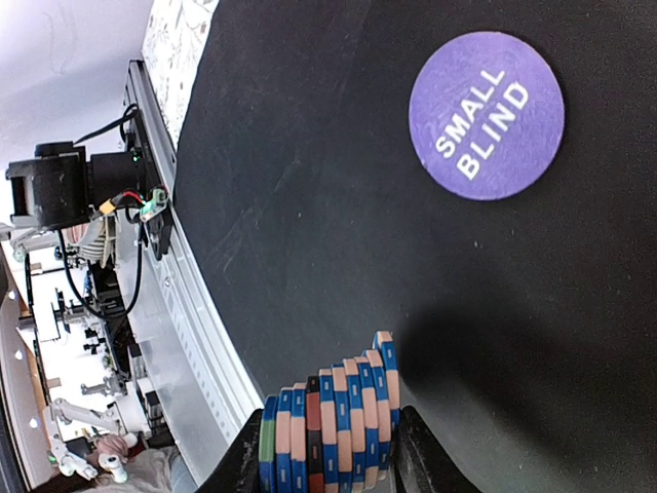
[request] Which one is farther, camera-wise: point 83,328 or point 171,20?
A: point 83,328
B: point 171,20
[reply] A
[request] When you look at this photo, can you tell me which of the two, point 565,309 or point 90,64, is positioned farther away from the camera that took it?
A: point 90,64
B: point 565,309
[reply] A
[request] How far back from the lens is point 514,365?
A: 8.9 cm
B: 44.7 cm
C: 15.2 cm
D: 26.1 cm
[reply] A
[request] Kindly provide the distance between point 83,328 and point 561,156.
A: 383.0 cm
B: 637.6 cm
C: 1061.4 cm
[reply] A
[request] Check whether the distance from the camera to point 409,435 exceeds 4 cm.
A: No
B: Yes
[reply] B
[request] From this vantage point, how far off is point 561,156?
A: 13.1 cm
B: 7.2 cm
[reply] B
